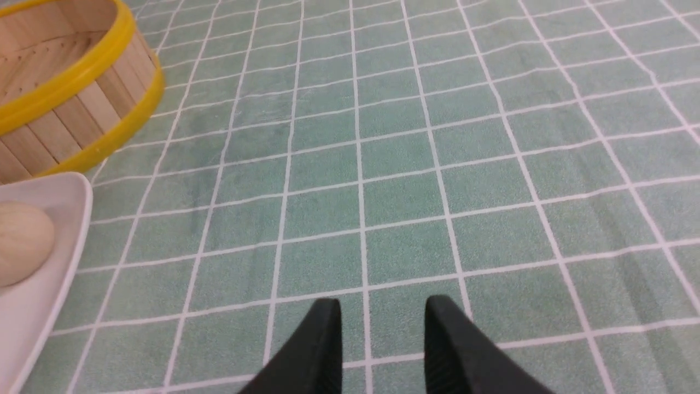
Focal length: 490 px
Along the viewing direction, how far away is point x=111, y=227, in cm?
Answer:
32.2 cm
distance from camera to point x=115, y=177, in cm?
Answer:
36.0 cm
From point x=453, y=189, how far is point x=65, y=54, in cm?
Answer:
39.3 cm
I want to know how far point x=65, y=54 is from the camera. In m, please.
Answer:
0.463 m
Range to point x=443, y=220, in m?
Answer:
0.276 m
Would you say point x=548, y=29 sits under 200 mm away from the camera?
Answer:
no
